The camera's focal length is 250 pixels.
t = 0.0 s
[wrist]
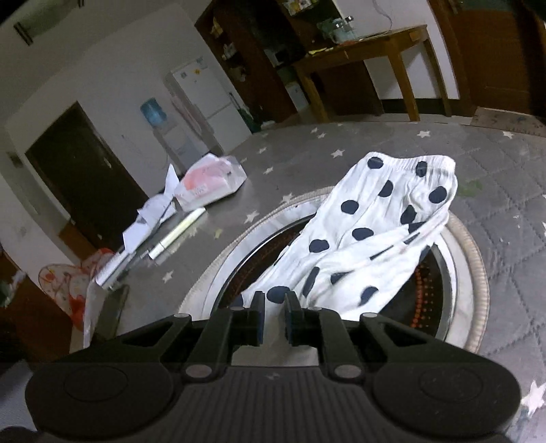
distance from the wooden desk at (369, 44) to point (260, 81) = 2.35 meters
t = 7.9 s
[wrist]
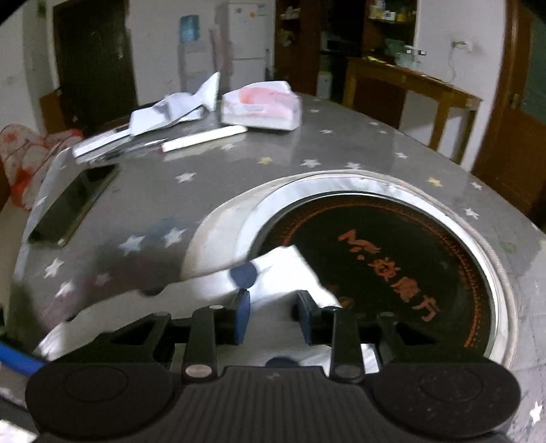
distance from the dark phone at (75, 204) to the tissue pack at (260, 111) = 0.29 meters
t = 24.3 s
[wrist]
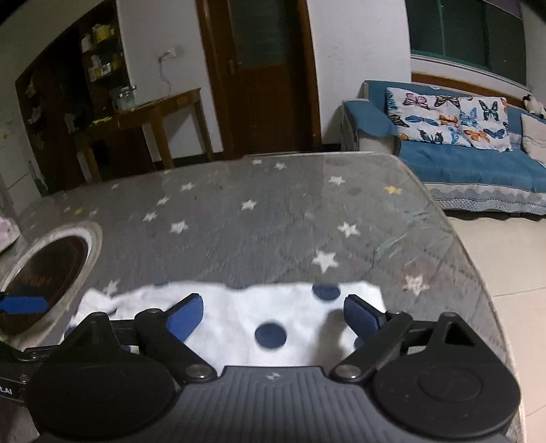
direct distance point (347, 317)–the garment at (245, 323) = 0.06 meters
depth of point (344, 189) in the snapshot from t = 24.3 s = 0.34 meters
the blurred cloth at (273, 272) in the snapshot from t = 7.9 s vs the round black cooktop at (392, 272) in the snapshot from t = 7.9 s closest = the blurred cloth
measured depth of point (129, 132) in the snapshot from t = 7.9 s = 0.41 meters
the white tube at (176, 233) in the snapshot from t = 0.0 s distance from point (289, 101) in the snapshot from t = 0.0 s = 3.30 meters
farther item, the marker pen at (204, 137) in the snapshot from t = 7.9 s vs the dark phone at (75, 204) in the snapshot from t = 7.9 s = the marker pen
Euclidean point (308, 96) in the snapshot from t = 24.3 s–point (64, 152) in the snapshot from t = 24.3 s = 3.14 meters
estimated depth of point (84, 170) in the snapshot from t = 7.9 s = 0.30 meters
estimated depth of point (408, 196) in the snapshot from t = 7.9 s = 0.28 meters
